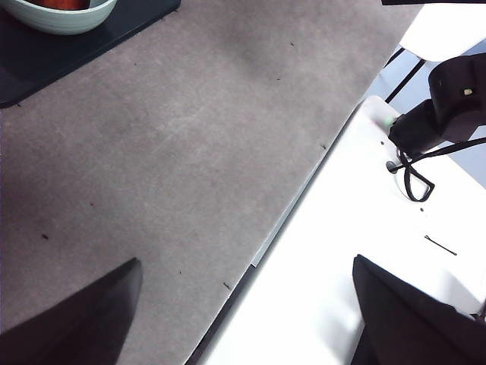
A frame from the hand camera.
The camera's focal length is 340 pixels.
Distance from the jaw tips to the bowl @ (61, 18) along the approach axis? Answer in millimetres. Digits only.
223
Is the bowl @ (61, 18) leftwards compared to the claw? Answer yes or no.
Yes
